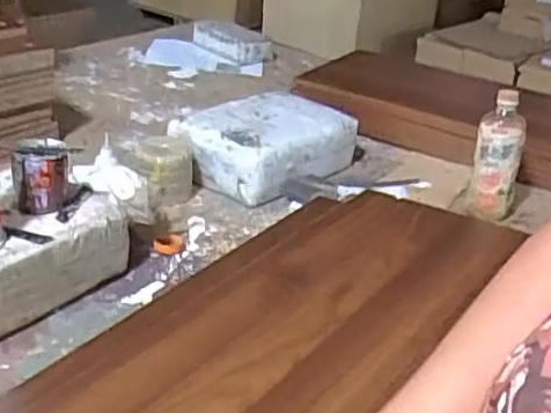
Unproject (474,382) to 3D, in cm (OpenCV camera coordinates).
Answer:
(11.4, 10.2, 39.1)

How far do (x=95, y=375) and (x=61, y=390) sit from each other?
0.031 m

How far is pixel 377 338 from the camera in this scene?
2.175 ft

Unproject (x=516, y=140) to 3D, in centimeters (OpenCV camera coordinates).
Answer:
(36.8, -10.1, 103.9)

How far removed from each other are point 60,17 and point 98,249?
5.989ft

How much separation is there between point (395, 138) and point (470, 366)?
39.05 inches

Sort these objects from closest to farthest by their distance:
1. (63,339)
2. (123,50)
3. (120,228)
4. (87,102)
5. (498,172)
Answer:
1. (63,339)
2. (120,228)
3. (498,172)
4. (87,102)
5. (123,50)

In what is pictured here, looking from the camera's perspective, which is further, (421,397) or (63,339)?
(63,339)

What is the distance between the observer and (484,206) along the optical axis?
1.082 m

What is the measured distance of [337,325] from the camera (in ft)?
2.206

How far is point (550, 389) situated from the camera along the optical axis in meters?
0.236

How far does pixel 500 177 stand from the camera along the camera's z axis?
1.058m

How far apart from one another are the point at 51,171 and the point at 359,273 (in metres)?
0.386

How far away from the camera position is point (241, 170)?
1092 millimetres

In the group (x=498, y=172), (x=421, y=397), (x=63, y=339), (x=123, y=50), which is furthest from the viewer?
(x=123, y=50)

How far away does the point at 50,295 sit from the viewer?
0.788 meters

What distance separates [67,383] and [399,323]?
1.078 feet

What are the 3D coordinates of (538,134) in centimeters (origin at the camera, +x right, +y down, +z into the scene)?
(54.2, -14.8, 140.5)

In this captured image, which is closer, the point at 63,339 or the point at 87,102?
the point at 63,339

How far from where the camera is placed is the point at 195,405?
560 mm

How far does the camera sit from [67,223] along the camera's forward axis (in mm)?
806

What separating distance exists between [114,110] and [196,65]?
1.058 ft

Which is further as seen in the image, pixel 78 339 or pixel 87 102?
pixel 87 102
